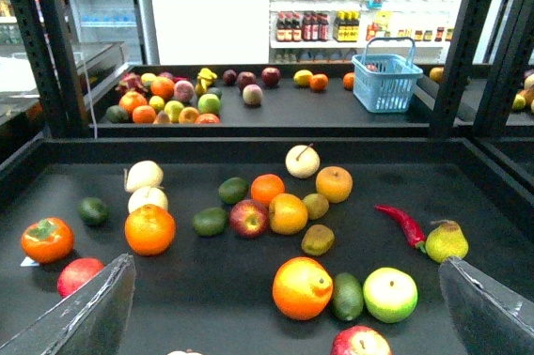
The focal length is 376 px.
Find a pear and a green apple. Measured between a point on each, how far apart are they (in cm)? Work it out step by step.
Pear: at (447, 241), depth: about 66.6 cm
Green apple: at (390, 295), depth: about 56.1 cm
Offset across the image: about 15.5 cm
Depth offset = 66.6 - 56.1 = 10.5 cm
Total distance = sqrt(offset across the image^2 + depth offset^2) = sqrt(15.5^2 + 10.5^2) = 18.7 cm
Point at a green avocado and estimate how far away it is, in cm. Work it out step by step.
Position in the image: (346, 297)
Edges: (348, 273), (348, 321)
Size in the image = 321 - 273 = 48 px
Real size: about 7.9 cm
Depth = focal length * real size / size in the image = 376 * 7.9 / 48 = 61.9 cm
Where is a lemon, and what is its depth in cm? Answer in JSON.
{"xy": [303, 78], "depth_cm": 166.0}
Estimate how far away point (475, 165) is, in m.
0.946
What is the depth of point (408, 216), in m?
0.787
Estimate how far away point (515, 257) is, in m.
0.715
